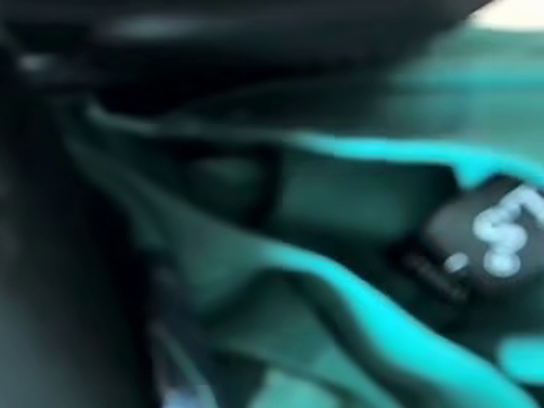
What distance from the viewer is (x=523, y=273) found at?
96mm

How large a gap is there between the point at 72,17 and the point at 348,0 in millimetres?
32

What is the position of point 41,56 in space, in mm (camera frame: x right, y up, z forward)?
(-30, 19, 60)

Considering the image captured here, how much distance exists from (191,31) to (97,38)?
0.037 feet

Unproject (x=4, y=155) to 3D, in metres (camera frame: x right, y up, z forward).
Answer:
(-0.034, 0.006, 0.058)

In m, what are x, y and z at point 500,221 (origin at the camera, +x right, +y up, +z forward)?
(0.037, -0.003, 0.092)

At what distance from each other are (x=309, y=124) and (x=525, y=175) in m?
0.032

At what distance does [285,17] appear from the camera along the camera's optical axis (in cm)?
6.0

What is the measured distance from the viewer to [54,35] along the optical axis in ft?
0.185

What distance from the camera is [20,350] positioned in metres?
0.051

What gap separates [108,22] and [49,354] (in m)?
0.039

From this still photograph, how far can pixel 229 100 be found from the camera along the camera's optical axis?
88mm

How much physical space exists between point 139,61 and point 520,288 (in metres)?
0.079

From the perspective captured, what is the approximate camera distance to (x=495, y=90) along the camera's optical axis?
83 mm

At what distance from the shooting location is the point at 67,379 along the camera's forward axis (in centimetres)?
5.7

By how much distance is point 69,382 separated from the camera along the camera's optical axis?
57 mm

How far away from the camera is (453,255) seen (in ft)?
0.322

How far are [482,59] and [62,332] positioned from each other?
2.92 inches
